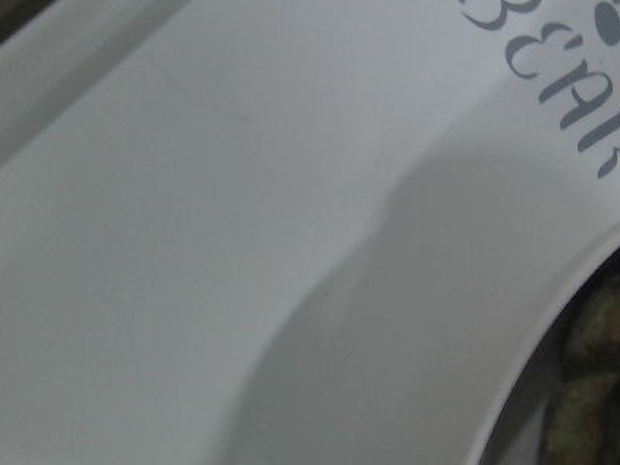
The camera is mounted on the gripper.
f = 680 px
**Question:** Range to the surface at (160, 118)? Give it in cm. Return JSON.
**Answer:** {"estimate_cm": 16.2}

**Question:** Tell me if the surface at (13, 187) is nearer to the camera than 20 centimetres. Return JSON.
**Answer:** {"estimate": true}

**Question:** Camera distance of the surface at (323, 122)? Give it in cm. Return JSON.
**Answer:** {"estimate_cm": 17.9}

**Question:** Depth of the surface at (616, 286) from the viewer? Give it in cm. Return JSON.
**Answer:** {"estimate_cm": 14.9}

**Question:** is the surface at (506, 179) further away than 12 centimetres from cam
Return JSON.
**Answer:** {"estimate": true}

